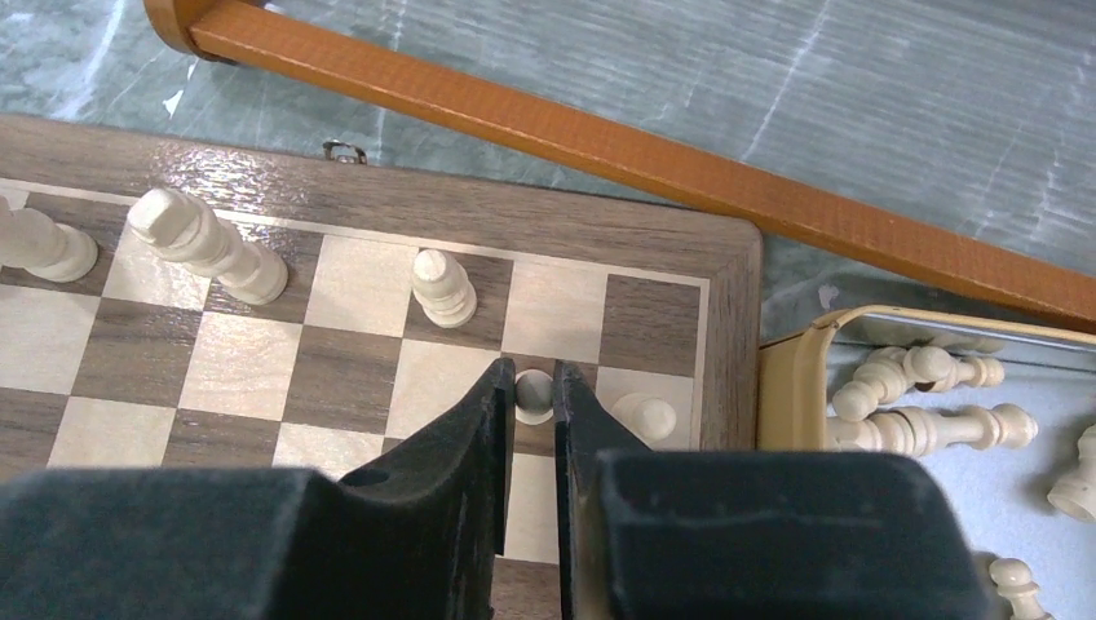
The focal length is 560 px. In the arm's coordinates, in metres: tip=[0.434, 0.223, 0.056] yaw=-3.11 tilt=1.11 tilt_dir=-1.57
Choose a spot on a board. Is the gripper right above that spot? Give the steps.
Board: pixel (162, 375)
Going straight down, the gripper lands at: (536, 378)
Offset right in the picture ≈ -0.110 m
Offset up in the picture ≈ 0.001 m
Picture right, in the arm's axes = (cos(yaw), sin(yaw)) = (cos(-3.11), sin(-3.11)) = (-1.000, -0.032)
Picture up, in the arm's axes = (-sin(yaw), cos(yaw)) = (0.032, -1.000)
Move = offset right × picture right + offset up × picture up = -0.110 × (-1.000, -0.032) + 0.001 × (0.032, -1.000) = (0.110, 0.003) m
Target = tip + move = (0.434, 0.223) + (0.110, 0.003) = (0.544, 0.226) m
Length of the move = √(0.110² + 0.003²) = 0.110 m
Lined up (within 0.02 m)? 0.110 ≥ 0.02, so no
